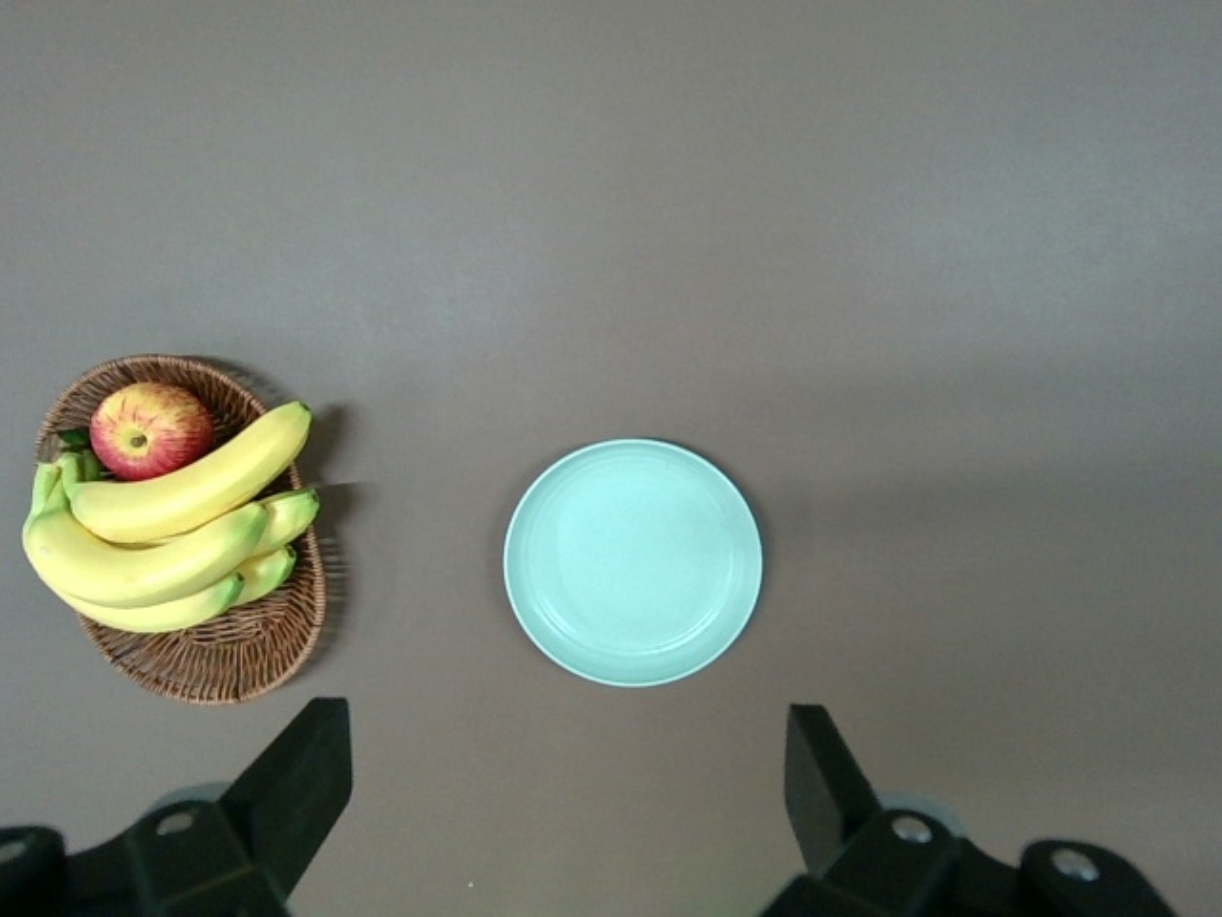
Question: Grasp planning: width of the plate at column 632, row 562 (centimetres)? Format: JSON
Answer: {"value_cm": 20.1}

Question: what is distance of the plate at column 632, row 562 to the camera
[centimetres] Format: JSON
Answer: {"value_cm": 59.1}

